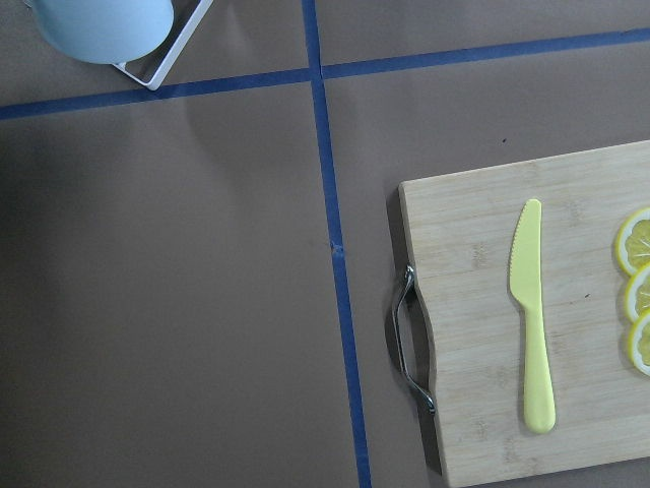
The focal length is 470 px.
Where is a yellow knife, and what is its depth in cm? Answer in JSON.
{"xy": [531, 315], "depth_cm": 35.5}
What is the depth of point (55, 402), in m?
0.37
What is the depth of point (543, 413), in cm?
35.8
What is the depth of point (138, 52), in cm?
26.4
